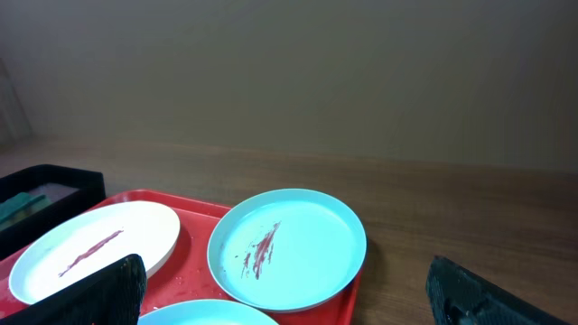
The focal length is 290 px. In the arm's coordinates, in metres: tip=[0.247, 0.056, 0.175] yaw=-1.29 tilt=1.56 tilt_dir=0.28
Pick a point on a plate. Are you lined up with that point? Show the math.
Plate: pixel (287, 242)
Where the gripper would land, going straight down: below the image
Offset right in the image: about -0.007 m
Offset up in the image: about 0.215 m
Image right, in the arm's axes = (cos(yaw), sin(yaw)) = (cos(-1.29), sin(-1.29)) = (0.277, -0.961)
Image up, in the arm's axes = (-sin(yaw), cos(yaw)) = (0.961, 0.277)
Move = offset right * image right + offset up * image up = -0.007 * (0.277, -0.961) + 0.215 * (0.961, 0.277) = (0.205, 0.066) m
New position = tip + move = (0.247, 0.056) + (0.205, 0.066) = (0.452, 0.122) m
Length of the move = sqrt(0.205^2 + 0.066^2) = 0.215 m
Lined up (within 0.02 m)? 0.215 >= 0.02, so no
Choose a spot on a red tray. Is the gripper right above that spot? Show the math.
Red tray: pixel (181, 283)
Where the gripper would land, going straight down: below the image
Offset right in the image: about -0.125 m
Offset up in the image: about 0.167 m
Image right, in the arm's axes = (cos(yaw), sin(yaw)) = (cos(-1.29), sin(-1.29)) = (0.277, -0.961)
Image up, in the arm's axes = (-sin(yaw), cos(yaw)) = (0.961, 0.277)
Move = offset right * image right + offset up * image up = -0.125 * (0.277, -0.961) + 0.167 * (0.961, 0.277) = (0.126, 0.166) m
New position = tip + move = (0.247, 0.056) + (0.126, 0.166) = (0.373, 0.222) m
Length of the move = sqrt(0.126^2 + 0.166^2) = 0.208 m
Lined up (within 0.02 m)? 0.208 >= 0.02, so no
